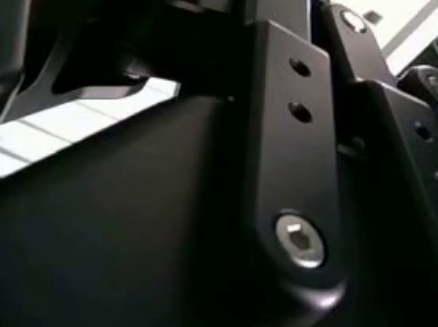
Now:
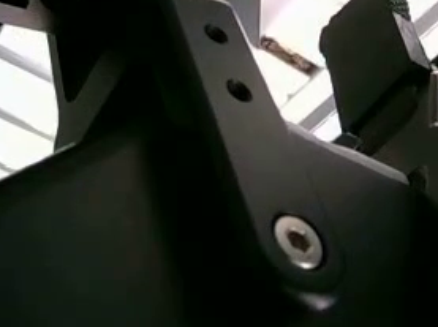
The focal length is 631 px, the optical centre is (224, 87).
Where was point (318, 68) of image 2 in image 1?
out of view
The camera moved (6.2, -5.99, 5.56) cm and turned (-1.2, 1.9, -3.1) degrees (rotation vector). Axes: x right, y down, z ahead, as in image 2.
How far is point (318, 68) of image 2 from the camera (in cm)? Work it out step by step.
In image 1: out of view, so can't triangulate
Depth by eye ≈ 29.7 cm
